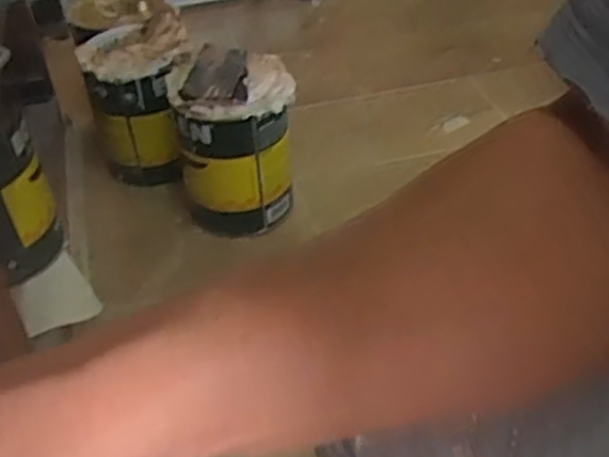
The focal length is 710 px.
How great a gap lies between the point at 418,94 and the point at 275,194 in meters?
0.386

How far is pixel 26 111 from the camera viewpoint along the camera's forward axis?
117.0 cm

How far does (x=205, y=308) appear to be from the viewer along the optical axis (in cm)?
20.5

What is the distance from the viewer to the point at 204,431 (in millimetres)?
205

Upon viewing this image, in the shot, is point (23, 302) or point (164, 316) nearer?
point (164, 316)

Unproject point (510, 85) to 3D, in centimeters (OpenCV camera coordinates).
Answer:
(37.7, -26.1, 131.8)

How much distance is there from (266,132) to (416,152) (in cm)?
33.7

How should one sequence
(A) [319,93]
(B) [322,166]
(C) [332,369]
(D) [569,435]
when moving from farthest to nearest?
(A) [319,93]
(B) [322,166]
(D) [569,435]
(C) [332,369]

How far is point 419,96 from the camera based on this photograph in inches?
49.92

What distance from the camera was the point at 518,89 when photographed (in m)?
1.322

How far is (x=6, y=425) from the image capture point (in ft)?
0.567

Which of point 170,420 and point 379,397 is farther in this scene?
point 379,397

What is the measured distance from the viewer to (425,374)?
0.240 metres

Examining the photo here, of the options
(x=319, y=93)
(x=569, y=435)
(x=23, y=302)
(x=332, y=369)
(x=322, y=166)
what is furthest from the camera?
(x=319, y=93)

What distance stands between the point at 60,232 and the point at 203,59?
0.305 m

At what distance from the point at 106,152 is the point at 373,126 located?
44.7cm

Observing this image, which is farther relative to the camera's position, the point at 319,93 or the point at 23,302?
the point at 319,93

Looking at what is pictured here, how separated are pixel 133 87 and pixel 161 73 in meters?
0.045

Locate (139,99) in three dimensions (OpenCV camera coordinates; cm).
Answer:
(-24.0, -18.6, 102.8)

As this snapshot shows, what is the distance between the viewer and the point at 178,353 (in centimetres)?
19.7

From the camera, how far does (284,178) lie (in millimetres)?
1040

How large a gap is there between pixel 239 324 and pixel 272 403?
0.028m

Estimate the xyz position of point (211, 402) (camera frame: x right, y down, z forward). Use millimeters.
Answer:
(-27, 50, 204)
